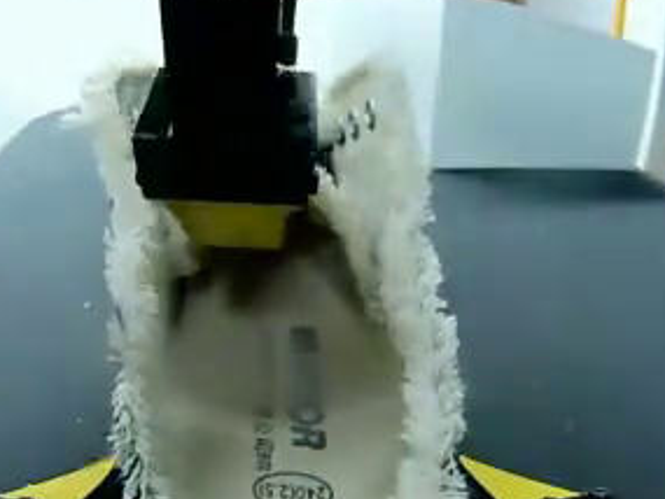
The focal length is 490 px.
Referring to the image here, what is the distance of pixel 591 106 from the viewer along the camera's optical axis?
0.41 m

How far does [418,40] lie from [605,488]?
0.34 metres

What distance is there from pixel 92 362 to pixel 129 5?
1.41 m

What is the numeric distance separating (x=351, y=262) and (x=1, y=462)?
0.12m

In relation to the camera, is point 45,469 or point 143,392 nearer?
point 143,392

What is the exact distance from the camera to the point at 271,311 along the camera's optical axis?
5.46 inches

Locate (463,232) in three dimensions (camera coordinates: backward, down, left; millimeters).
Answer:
(-283, -11, -76)

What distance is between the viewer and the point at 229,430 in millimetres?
113

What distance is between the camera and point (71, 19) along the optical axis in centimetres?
120.3

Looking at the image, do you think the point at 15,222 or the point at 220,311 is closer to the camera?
the point at 220,311

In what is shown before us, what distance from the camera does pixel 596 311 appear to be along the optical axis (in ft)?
0.71

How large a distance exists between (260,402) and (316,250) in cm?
5.0

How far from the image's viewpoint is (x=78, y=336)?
0.17 m

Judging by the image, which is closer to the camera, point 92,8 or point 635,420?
point 635,420

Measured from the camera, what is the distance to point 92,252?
23.4cm

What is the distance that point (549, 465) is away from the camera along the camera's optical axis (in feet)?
0.44

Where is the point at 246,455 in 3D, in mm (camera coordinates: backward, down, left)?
(-107, 48, 20)

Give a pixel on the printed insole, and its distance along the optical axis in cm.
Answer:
(290, 416), 11.7 cm
